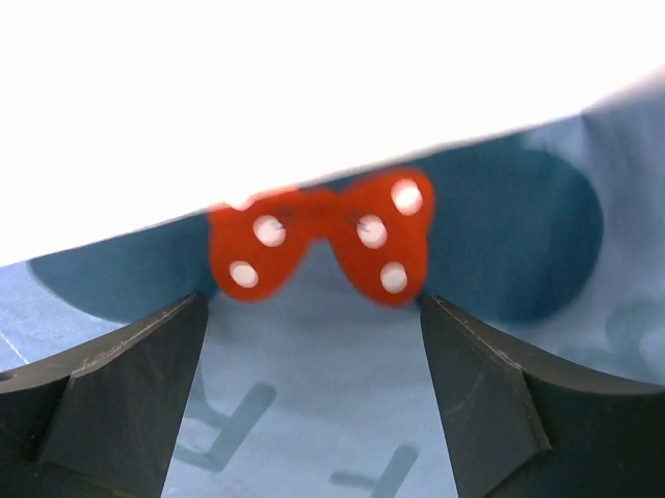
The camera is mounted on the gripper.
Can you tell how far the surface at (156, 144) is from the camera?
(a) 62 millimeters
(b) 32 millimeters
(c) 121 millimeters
c
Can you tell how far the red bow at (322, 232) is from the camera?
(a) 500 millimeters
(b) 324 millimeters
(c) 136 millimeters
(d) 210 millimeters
c
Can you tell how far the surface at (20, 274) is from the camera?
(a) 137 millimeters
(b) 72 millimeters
a
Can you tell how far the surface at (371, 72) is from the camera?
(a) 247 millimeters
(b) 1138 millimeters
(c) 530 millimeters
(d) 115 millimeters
d
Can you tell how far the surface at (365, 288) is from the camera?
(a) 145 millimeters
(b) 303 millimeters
a
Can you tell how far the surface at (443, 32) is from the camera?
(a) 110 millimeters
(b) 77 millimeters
a
